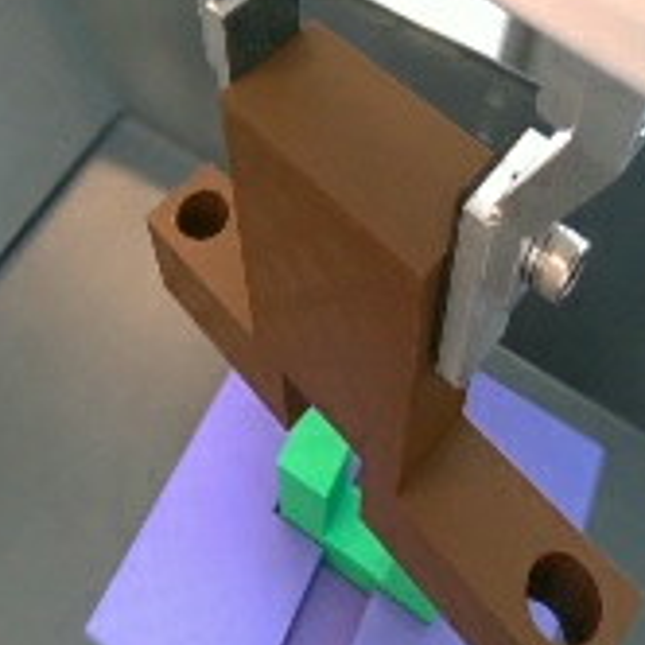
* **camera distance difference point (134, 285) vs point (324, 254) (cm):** 35.6
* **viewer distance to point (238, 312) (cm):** 19.8
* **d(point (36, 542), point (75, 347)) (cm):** 11.5
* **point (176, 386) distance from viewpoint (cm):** 45.1
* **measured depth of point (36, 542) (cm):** 39.8
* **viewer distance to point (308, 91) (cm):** 13.6
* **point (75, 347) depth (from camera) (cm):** 46.1
